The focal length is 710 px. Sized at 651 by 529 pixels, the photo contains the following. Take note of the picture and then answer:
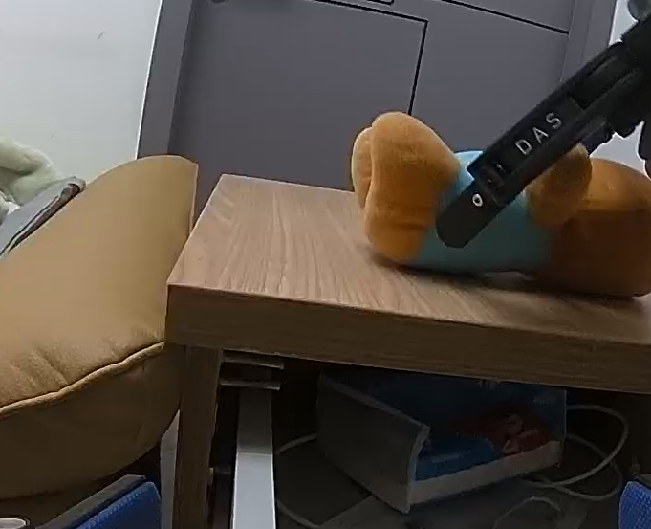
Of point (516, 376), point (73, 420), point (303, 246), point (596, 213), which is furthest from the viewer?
point (303, 246)

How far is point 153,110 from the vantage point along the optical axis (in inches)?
51.93

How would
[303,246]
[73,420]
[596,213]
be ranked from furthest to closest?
1. [303,246]
2. [596,213]
3. [73,420]

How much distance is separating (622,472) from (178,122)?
1.14 meters

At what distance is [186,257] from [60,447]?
102mm

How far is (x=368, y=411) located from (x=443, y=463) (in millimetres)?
56

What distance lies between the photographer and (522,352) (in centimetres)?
30.1

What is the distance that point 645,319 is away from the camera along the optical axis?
1.167 feet

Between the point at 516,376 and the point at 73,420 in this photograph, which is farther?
the point at 516,376

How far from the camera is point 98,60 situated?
1.29m

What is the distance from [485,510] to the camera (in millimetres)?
404

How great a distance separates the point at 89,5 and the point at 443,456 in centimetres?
118.5

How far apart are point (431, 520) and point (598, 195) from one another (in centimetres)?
20.7

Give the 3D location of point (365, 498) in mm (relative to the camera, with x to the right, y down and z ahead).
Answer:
(23, 140, 412)

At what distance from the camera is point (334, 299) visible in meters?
0.29

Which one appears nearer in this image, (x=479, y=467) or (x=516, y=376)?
(x=516, y=376)

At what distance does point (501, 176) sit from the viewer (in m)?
0.32

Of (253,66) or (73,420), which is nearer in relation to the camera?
(73,420)

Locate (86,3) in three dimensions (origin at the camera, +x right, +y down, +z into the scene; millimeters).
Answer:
(-467, -503, 1261)

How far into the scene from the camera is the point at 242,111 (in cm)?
141.7

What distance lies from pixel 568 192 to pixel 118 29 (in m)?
1.16

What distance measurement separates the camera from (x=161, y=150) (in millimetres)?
1336

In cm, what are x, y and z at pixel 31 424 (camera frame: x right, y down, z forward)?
(-12.1, 6.3, 26.9)
